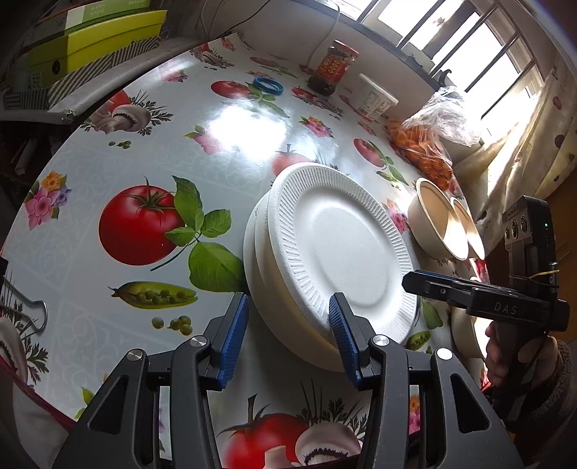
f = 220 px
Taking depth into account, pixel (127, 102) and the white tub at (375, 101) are 19 inches apart.
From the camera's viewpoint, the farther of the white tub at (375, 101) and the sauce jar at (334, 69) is the white tub.
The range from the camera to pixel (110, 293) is 4 inches.
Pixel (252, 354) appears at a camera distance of 5 inches.
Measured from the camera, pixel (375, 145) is 15 inches away.
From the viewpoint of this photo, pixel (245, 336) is 5 inches away.
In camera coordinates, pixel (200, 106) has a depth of 9 inches.
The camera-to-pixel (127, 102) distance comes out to 7 inches.
